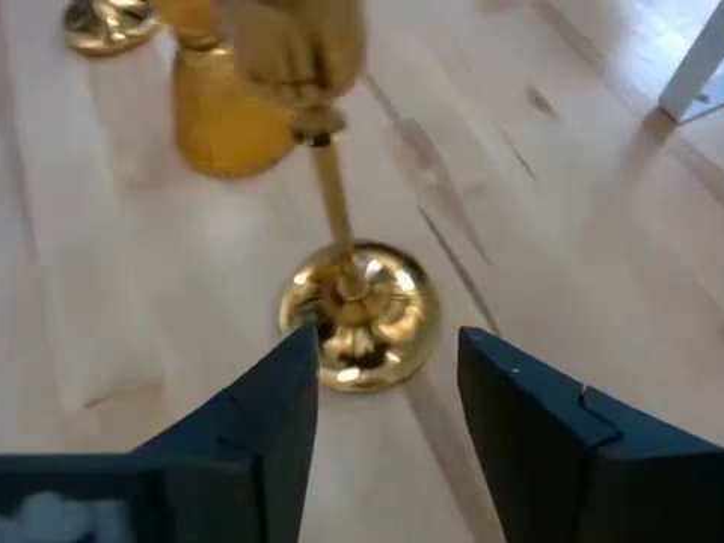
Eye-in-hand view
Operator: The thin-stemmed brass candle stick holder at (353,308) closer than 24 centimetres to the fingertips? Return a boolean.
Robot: true
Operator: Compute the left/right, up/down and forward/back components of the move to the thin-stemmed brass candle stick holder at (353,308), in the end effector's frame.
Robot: left 1.0 centimetres / down 3.1 centimetres / forward 9.1 centimetres
